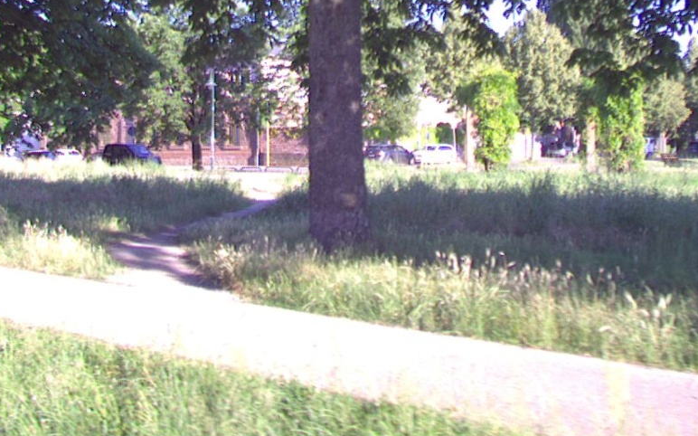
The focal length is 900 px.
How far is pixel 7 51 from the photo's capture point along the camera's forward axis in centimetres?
1899

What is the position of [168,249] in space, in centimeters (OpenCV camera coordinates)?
(-197, 33, 975)

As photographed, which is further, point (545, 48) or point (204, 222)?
point (545, 48)

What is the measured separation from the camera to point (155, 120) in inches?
1811

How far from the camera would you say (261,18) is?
576 inches

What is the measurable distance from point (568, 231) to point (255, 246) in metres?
3.68

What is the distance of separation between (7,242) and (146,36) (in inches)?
378

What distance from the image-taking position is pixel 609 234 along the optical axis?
954cm

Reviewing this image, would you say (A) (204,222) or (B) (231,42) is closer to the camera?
(A) (204,222)

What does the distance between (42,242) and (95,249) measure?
2.87 ft

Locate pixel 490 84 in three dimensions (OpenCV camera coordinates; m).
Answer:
(4.80, -4.46, 30.94)

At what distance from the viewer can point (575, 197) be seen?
1324 centimetres

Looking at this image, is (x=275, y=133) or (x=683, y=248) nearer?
(x=683, y=248)

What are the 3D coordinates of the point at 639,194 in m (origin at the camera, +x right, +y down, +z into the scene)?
(3.69, -0.32, 11.78)

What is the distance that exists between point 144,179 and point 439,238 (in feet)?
35.5

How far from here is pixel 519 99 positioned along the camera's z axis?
103 feet

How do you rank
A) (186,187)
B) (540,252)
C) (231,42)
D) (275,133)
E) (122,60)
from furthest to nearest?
(275,133)
(231,42)
(122,60)
(186,187)
(540,252)

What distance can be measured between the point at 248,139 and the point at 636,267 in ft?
188

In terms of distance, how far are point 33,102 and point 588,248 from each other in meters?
50.8

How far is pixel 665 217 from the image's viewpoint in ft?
36.7

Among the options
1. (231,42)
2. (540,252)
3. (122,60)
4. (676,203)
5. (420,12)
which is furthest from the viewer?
(231,42)

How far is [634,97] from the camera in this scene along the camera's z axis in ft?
103

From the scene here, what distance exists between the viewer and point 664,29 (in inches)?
456
